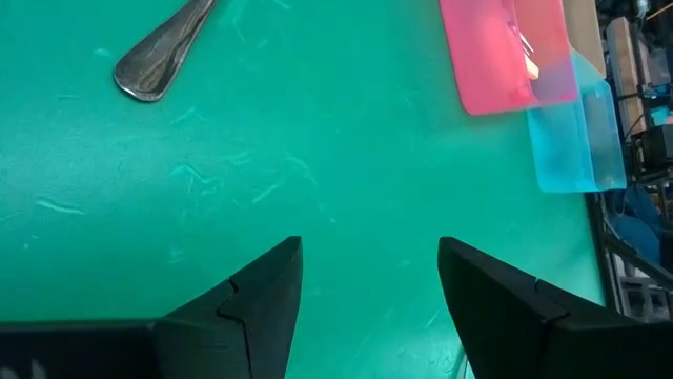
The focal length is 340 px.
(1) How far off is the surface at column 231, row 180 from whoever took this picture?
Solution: 17.2 cm
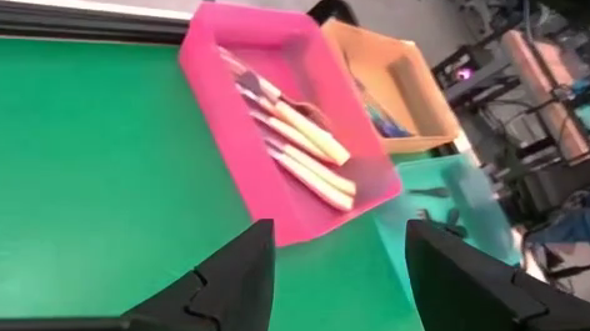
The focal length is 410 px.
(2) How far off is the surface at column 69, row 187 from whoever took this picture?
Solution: 31.2 cm
